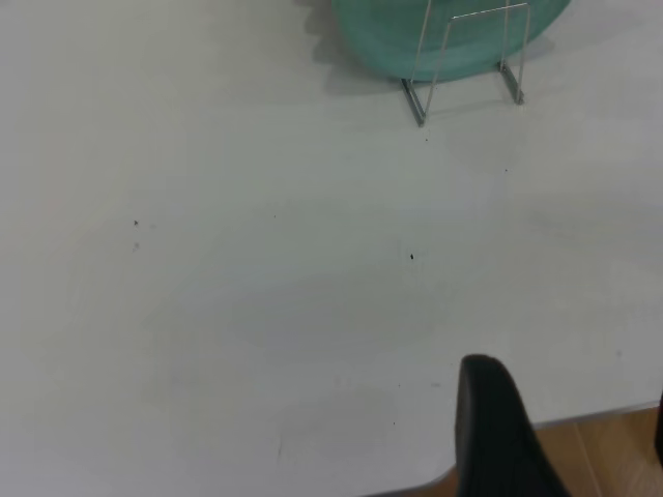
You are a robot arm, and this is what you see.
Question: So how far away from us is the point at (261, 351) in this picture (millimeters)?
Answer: 443 mm

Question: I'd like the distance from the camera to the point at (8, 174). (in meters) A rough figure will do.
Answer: 0.53 m

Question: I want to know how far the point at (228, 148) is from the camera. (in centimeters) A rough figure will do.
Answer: 52 cm

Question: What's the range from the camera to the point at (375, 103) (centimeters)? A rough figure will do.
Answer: 54 cm

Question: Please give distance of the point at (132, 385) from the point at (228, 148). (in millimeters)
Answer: 204 mm

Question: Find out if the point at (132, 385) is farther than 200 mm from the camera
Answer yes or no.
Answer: Yes

